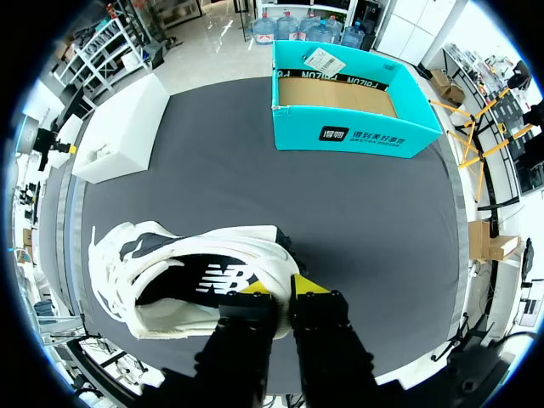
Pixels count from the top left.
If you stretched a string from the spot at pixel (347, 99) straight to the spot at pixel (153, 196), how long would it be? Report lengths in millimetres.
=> 634 millimetres
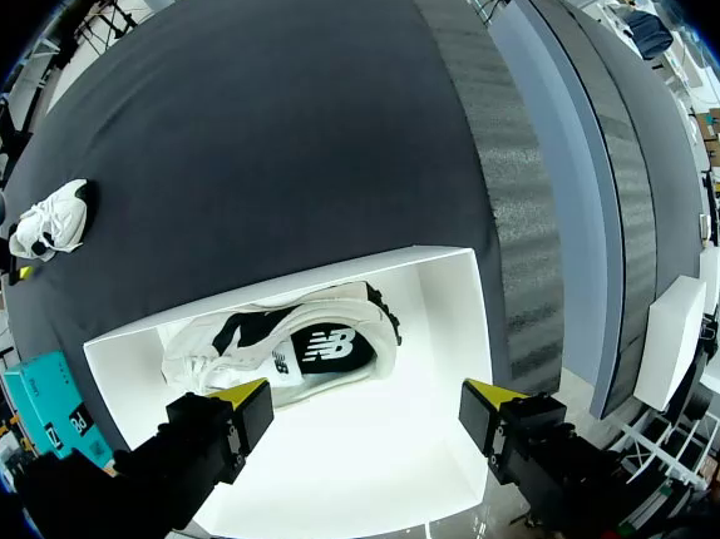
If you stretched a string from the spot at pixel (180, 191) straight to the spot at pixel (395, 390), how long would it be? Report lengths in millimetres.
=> 385 millimetres
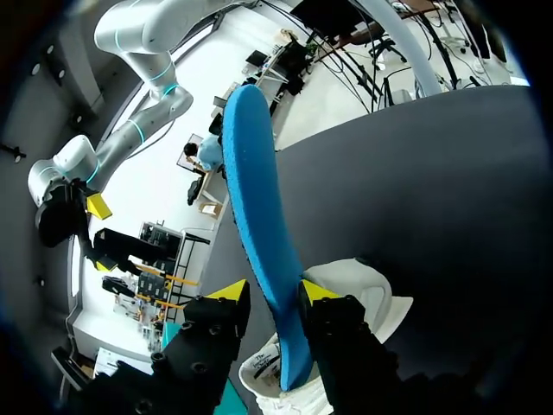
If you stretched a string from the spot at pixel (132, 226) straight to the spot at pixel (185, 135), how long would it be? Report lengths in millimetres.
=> 1781 millimetres
